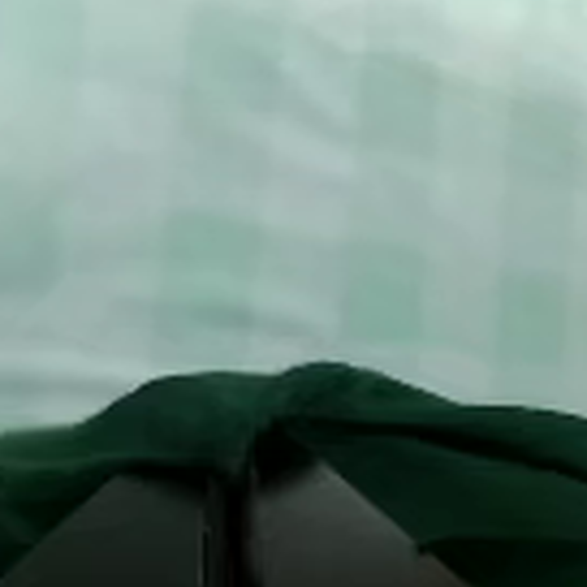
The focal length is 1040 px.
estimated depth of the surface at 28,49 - 35.2 centimetres
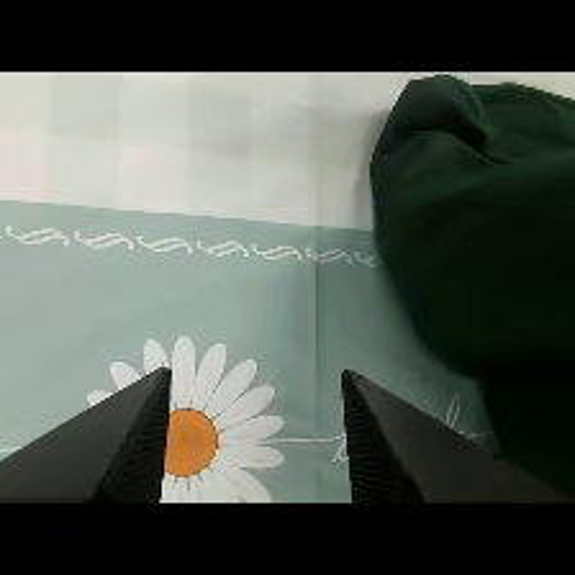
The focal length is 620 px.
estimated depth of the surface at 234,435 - 36.1 centimetres
